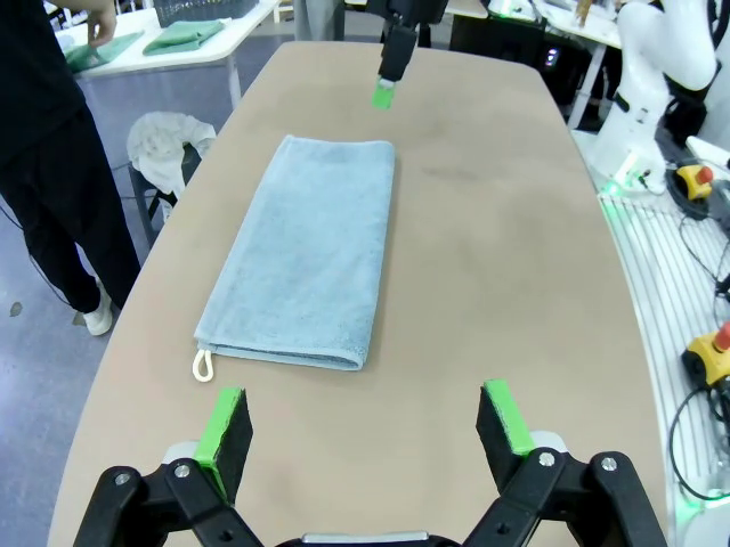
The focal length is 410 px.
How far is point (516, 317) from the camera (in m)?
0.43
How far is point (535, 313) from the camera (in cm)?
42.9
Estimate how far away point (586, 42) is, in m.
2.03
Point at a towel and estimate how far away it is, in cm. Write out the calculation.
Position in the image: (303, 267)
Endpoints: (229, 253), (382, 273)
Apparent size = sqrt((382 - 229)^2 + (273 - 253)^2) = 154 px
Actual size: about 17.8 cm
Depth = focal length * actual size / apparent size = 410 * 17.8 / 154 = 47.4 cm
